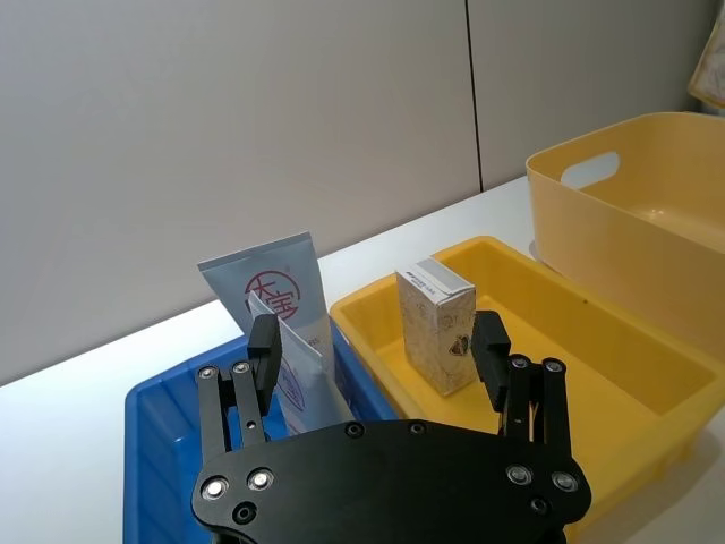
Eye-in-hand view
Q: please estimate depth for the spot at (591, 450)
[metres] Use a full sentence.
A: The distance from the camera to the spot at (591, 450) is 0.314 m.
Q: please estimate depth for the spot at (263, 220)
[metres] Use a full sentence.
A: The distance from the camera to the spot at (263, 220) is 0.556 m.
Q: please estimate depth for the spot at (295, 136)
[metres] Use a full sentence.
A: The distance from the camera to the spot at (295, 136) is 0.529 m.
